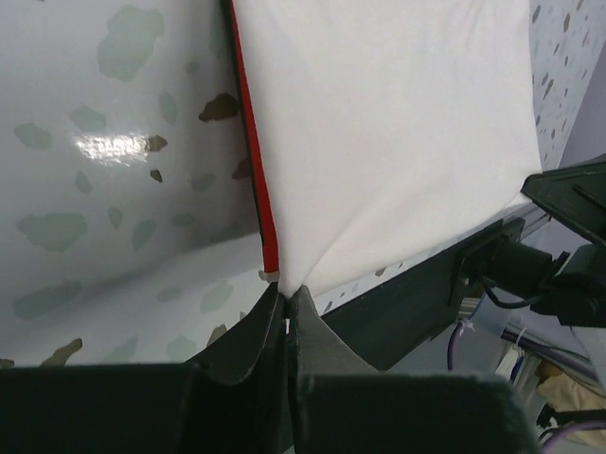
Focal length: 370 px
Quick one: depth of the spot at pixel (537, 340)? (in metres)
about 0.698 m
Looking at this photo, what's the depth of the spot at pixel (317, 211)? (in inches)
about 6.5 in
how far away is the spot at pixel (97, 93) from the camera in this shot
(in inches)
about 4.7 in
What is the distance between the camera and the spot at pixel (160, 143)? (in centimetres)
about 14.0 cm
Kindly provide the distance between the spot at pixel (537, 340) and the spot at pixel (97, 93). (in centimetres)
about 81.0 cm
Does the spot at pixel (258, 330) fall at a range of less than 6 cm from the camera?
no
